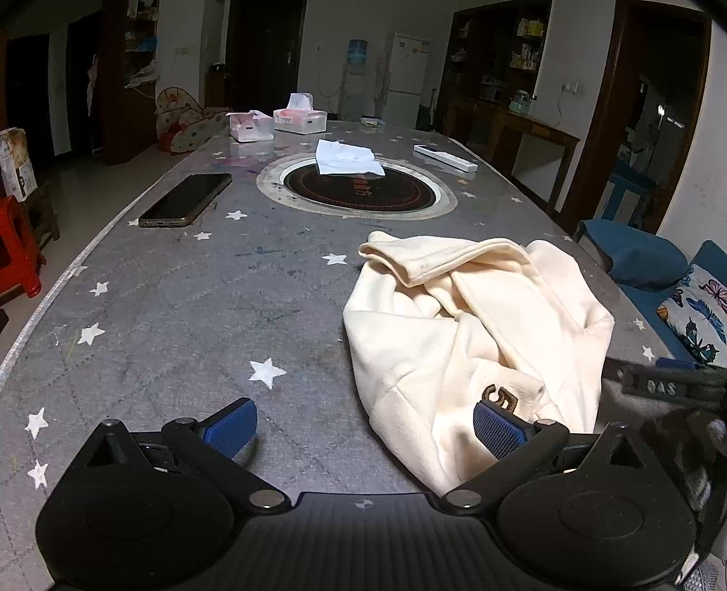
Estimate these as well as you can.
Q: Kindly provide the distance between the round inset burner at (358, 186) and the star-print table at (181, 309). A rough figure will do. Reply in plain English.
A: Going straight from the round inset burner at (358, 186) to the star-print table at (181, 309) covers 34 cm.
Q: Can you tell if the round inset burner at (358, 186) is closer to the camera than the star-print table at (181, 309)? Yes or no?
A: No.
Q: how far away is the surface at (364, 110) from the camera in this shot
A rough figure will do. Reply in plain English.
A: Along the camera's viewing axis, the surface at (364, 110) is 399 cm out.
